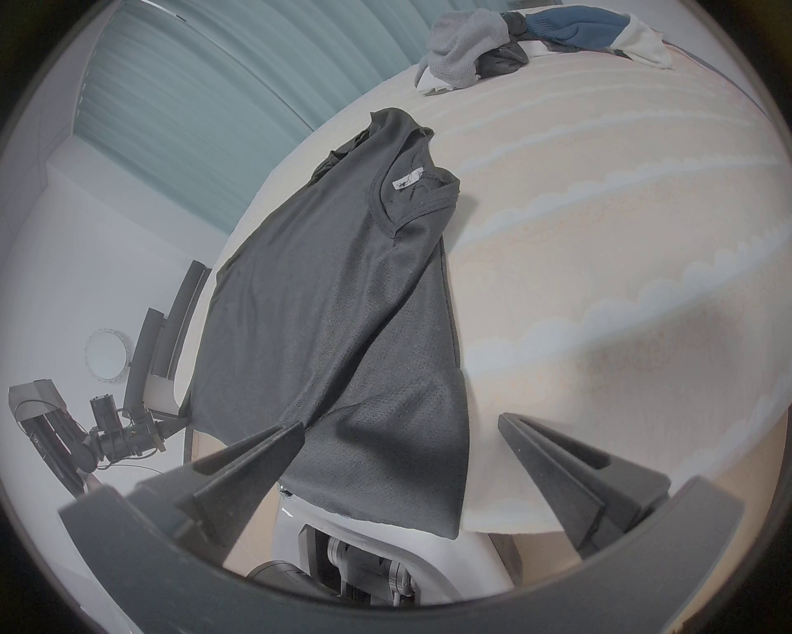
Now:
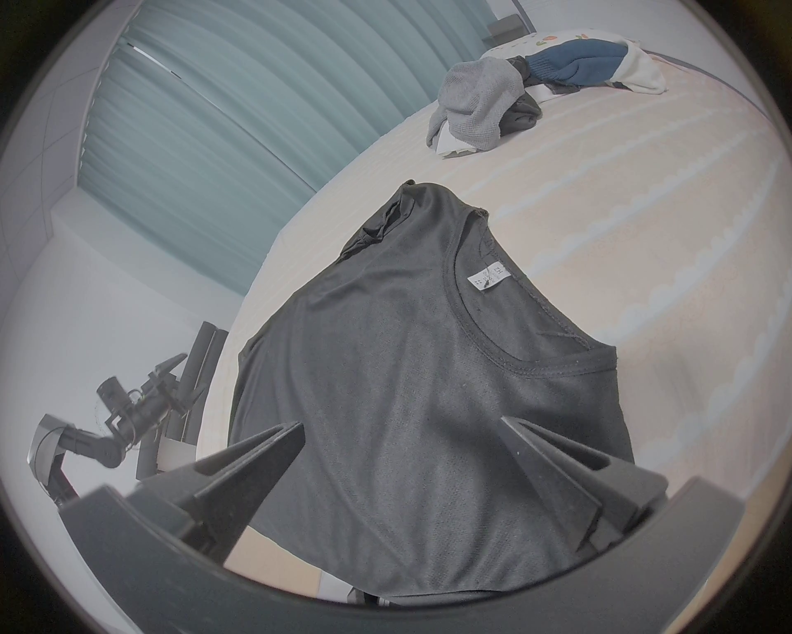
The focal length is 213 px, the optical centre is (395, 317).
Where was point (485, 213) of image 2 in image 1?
[430, 132]
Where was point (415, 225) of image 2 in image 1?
[372, 146]
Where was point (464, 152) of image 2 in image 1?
[442, 90]
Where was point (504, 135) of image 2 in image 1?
[484, 77]
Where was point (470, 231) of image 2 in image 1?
[412, 146]
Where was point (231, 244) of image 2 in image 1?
[224, 183]
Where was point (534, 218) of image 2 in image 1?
[474, 134]
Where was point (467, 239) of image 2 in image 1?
[406, 152]
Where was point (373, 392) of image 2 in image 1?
[302, 280]
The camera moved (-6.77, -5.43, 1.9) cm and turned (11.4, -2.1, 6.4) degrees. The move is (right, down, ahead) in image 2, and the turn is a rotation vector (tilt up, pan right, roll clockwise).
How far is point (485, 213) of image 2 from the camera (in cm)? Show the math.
In image 1: (430, 132)
Lens distortion: too large to triangulate
Depth by eye ≈ 20.4 cm
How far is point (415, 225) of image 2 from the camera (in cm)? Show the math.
In image 1: (372, 146)
Lens distortion: too large to triangulate
Depth by eye ≈ 25.8 cm
